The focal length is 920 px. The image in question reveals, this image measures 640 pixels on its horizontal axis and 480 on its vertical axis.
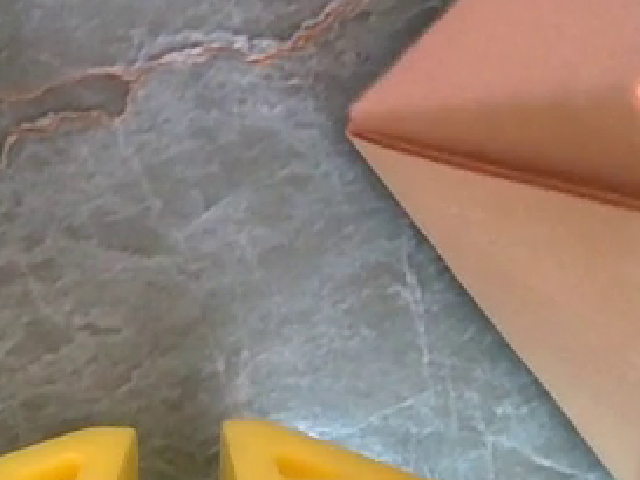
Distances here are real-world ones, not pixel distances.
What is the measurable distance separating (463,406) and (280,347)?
0.025 meters

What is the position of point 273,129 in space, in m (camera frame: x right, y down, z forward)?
(-0.005, -0.011, 0.095)

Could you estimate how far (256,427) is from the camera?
9.1 cm

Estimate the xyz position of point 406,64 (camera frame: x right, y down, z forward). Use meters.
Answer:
(0.009, -0.018, 0.096)

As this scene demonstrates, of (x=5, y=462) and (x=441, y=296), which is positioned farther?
(x=441, y=296)

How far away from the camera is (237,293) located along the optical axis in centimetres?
9.7

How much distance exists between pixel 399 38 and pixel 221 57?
0.020 meters

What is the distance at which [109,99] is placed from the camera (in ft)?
0.285

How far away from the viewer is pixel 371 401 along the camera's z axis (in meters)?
0.107

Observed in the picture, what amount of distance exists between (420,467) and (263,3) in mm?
55

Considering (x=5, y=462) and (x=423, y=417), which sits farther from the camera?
(x=423, y=417)

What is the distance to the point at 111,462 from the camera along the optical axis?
8.1 cm

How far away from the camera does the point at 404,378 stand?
10.8cm

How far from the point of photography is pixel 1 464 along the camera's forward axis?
3.12 inches

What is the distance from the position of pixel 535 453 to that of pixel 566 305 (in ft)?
0.126

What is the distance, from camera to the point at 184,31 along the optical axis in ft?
0.291

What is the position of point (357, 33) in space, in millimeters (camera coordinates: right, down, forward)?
(4, -22, 97)

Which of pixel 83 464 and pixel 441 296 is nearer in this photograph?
pixel 83 464

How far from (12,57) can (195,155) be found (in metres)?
0.021

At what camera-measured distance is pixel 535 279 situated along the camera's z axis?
87mm
